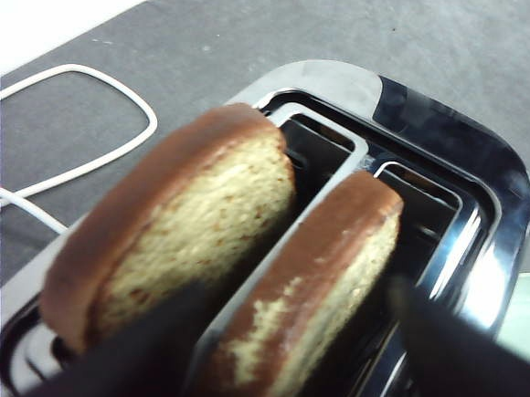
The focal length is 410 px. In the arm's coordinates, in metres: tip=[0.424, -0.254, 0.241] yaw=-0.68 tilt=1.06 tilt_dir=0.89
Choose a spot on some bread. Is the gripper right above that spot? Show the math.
Bread: at (321, 289)
Where the gripper would land: (302, 288)
Gap right in the picture ≈ 0.005 m
Gap up in the picture ≈ -0.008 m
Picture right, in the arm's axes = (cos(yaw), sin(yaw)) = (cos(-0.68), sin(-0.68)) = (0.778, -0.629)
Picture up, in the arm's axes = (-sin(yaw), cos(yaw)) = (0.629, 0.778)
Move = gap right × picture right + gap up × picture up = 0.005 × (0.778, -0.629) + (-0.008) × (0.629, 0.778) = (-0.001, -0.009) m
Goal = tip + move = (0.424, -0.254) + (-0.001, -0.009) = (0.423, -0.263) m
Distance to move = √((-0.001)² + (-0.009)²) = 0.009 m
Lined up (within 0.02 m)? 0.009 < 0.02, so yes
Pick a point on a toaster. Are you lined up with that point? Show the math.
Toaster: at (457, 151)
Where the gripper would land: (302, 288)
Gap right in the picture ≈ 0.075 m
Gap up in the picture ≈ 0.084 m
Picture right, in the arm's axes = (cos(yaw), sin(yaw)) = (cos(-0.68), sin(-0.68)) = (0.778, -0.629)
Picture up, in the arm's axes = (-sin(yaw), cos(yaw)) = (0.629, 0.778)
Move = gap right × picture right + gap up × picture up = 0.075 × (0.778, -0.629) + 0.084 × (0.629, 0.778) = (0.111, 0.018) m
Goal = tip + move = (0.424, -0.254) + (0.111, 0.018) = (0.535, -0.236) m
Distance to move = √(0.111² + 0.018²) = 0.112 m
Lined up (within 0.02 m)? 0.112 ≥ 0.02, so no
